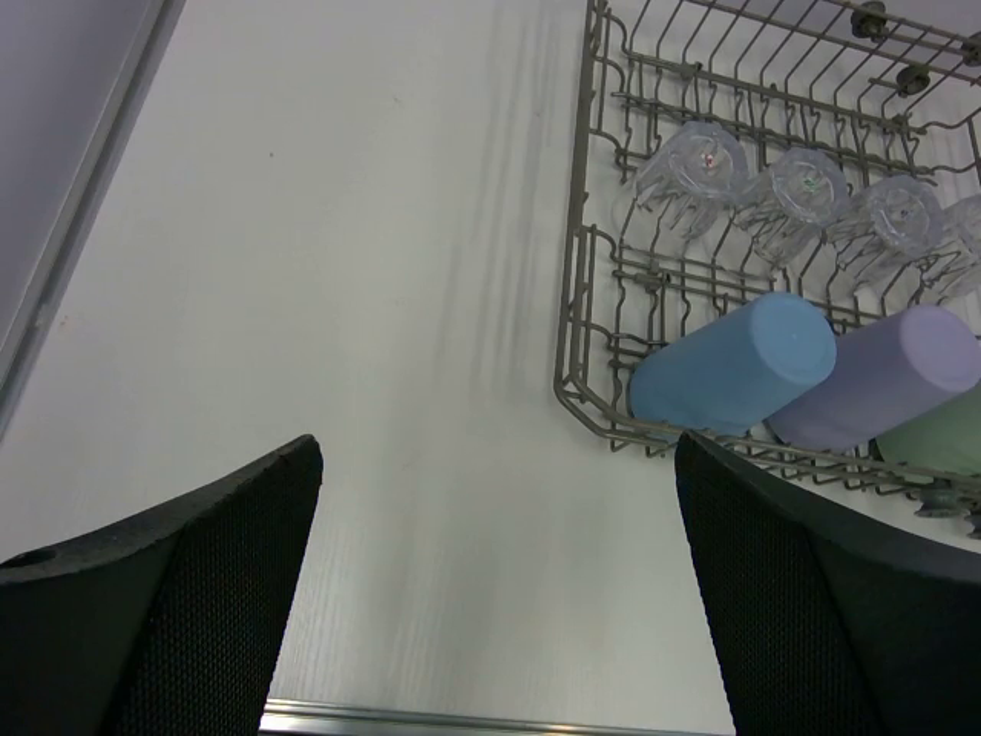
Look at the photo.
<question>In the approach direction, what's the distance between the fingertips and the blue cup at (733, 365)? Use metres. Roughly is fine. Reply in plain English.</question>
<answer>Depth-wise, along the approach, the blue cup at (733, 365) lies in front of the fingers by 0.15 m.</answer>
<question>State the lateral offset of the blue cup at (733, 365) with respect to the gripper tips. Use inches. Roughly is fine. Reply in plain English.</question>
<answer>With respect to the gripper tips, the lateral displacement of the blue cup at (733, 365) is 6 in right.</answer>
